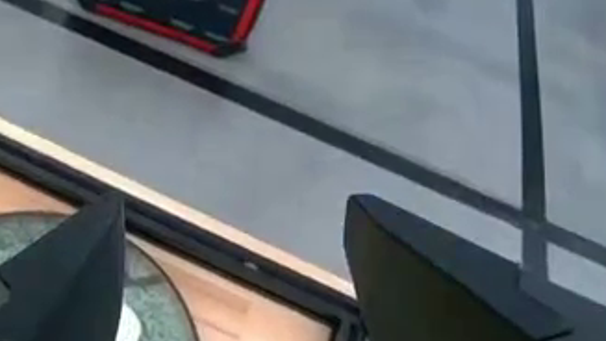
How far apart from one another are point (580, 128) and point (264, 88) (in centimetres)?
116.3

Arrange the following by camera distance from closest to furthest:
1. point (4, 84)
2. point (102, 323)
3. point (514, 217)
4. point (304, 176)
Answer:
point (102, 323), point (4, 84), point (304, 176), point (514, 217)

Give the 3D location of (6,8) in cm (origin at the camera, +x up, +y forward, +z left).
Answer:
(46.6, 158.8, 85.1)

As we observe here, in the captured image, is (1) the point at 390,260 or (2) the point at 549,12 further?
(2) the point at 549,12

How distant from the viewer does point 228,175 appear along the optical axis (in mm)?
1554

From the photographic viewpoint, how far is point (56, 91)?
1489 millimetres

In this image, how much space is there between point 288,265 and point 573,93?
220.0 cm

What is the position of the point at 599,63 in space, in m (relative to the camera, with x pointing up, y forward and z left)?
(0.431, 2.610, -1.150)

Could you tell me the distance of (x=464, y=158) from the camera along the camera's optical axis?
1.943 m

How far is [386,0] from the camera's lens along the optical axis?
232.7 cm

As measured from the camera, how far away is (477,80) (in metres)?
2.227

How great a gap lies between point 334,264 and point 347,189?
0.790 feet

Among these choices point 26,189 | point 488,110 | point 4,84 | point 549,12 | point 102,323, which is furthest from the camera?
point 549,12

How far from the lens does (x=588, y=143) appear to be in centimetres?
223.5

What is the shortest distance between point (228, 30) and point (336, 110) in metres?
0.410

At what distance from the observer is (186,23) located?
1673mm

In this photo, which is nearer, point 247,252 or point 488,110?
point 247,252

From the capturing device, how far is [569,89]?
2.403m

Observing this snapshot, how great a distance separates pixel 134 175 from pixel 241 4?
0.549m

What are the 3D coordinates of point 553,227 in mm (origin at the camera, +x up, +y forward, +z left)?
(-155, 1910, -700)

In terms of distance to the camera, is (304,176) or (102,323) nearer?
(102,323)

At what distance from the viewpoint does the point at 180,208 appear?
0.468 m

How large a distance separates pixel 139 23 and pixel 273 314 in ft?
4.652
